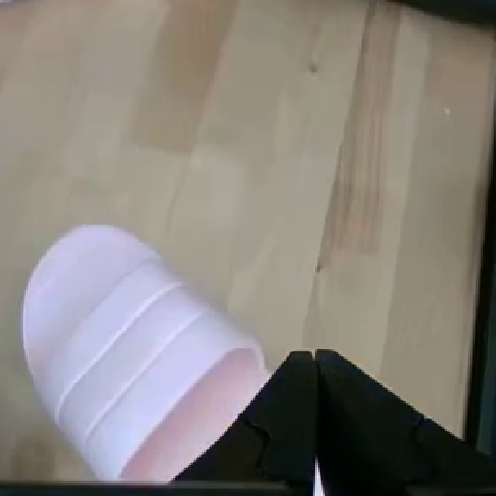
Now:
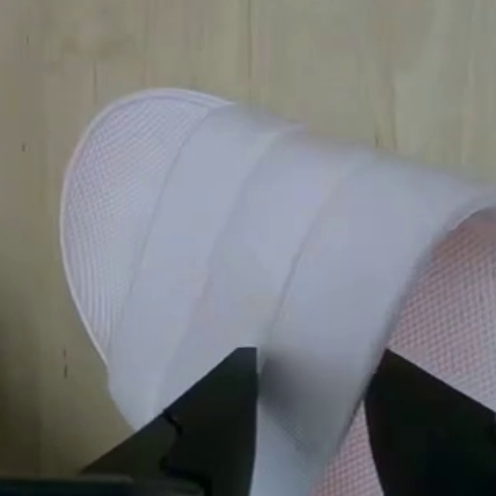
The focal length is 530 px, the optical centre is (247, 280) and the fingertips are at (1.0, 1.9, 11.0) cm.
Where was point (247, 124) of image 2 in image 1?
[164, 273]
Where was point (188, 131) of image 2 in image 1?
[132, 264]
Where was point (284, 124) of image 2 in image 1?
[182, 280]
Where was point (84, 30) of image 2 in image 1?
[72, 169]
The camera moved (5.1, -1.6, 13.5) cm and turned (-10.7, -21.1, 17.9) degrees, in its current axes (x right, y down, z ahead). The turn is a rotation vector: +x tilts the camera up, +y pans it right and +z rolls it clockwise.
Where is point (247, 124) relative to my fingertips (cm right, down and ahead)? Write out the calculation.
Match in image 1: (164, 273)
Lens distortion: small
Without the rotation = (164, 273) rotated by (10.7, 21.1, -17.9) degrees = (345, 168)
Shift in x = 345 - 247 = 98 px
Pixels from centre = 345 - 247 = 98 px
Depth = (focal length · move right - pixels from centre · move ahead) / shift = (530 · 5.1 - 98 · 13.5) / 98 = (2703 - 1323) / 98 = 1380 / 98 = 14.1 cm
Right of the camera = (x - centre x) · depth / focal length = (247 - 247) · 14.1 / 530 = 0.0 cm
Down from the camera = (y - centre y) · depth / focal length = (124 - 280) · 14.1 / 530 = -4.2 cm
Offset = (right, down, depth) - fingertips = (0.0, -4.2, 14.1) - (1.0, 1.9, 11.0) = (-1.0, -6.1, 3.1) cm
If I closed now, would that point be between the fingertips? no
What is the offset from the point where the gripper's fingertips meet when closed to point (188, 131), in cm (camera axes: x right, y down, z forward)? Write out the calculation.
Match in image 1: (132, 264)
Lens distortion: small
Without the rotation = (132, 264) rotated by (10.7, 21.1, -17.9) degrees = (312, 171)
Shift in x = 312 - 188 = 124 px
Pixels from centre = 312 - 247 = 65 px
Depth = (focal length · move right - pixels from centre · move ahead) / shift = (530 · 5.1 - 65 · 13.5) / 124 = (2703 - 877.5) / 124 = 1825.5 / 124 = 14.7 cm
Right of the camera = (x - centre x) · depth / focal length = (188 - 247) · 14.7 / 530 = -1.6 cm
Down from the camera = (y - centre y) · depth / focal length = (131 - 280) · 14.7 / 530 = -4.1 cm
Offset = (right, down, depth) - fingertips = (-1.6, -4.1, 14.7) - (1.0, 1.9, 11.0) = (-2.6, -6.0, 3.7) cm
If I closed now, would that point be between the fingertips? no
